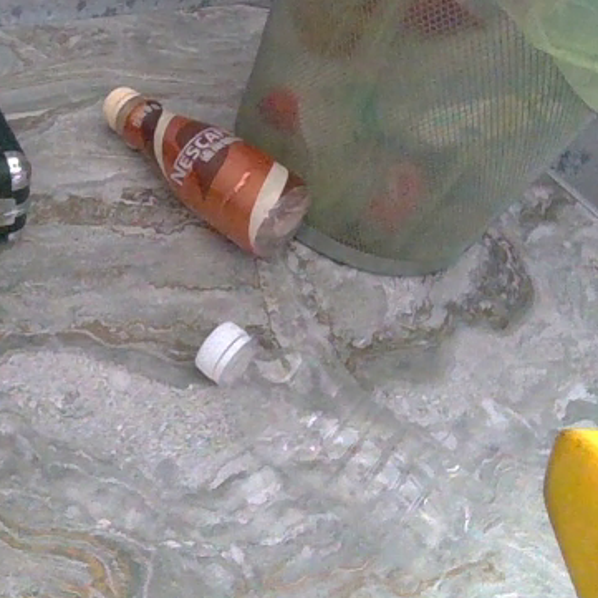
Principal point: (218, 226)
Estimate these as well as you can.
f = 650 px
### What would the camera-frame (x right, y down, z forward) coordinates of the orange-brown bottle be, in inches, if you shifted the origin to the gripper's fingertips?
0.3, -2.4, 12.4

